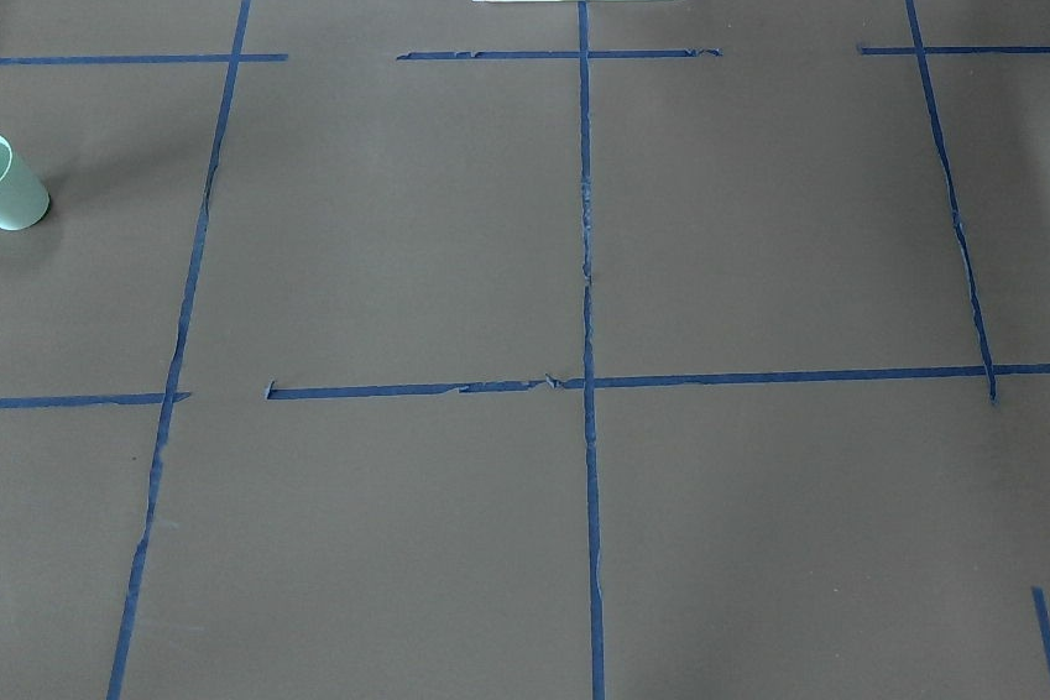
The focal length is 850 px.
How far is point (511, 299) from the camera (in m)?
0.870
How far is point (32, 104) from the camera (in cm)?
93.6
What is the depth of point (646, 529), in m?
0.779
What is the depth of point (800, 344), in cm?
86.2
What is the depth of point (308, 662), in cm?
72.5
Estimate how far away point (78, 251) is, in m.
0.869
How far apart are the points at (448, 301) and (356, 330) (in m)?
0.093
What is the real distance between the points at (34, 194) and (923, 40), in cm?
98.5
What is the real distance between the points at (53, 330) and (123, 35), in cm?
36.0
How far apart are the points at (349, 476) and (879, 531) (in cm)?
49.3
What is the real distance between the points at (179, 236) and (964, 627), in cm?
84.9
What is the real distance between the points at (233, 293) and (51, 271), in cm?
18.4
